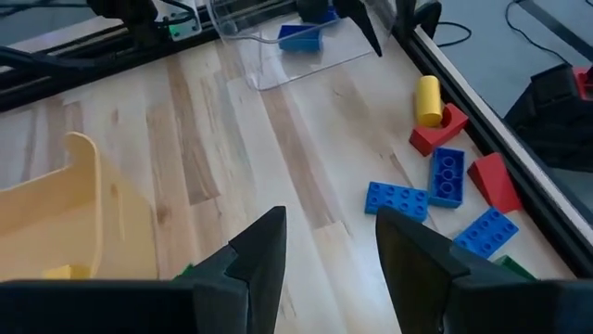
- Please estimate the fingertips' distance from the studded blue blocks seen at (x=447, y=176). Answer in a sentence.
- From the fingertips, the distance to the studded blue blocks seen at (x=447, y=176) comes to 27.3 centimeters.
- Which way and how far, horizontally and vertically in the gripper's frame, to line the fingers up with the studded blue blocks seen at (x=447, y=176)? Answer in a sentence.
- Aligning the claw with the studded blue blocks seen at (x=447, y=176) in the gripper's frame takes 15.4 centimeters to the right and 7.1 centimeters down.
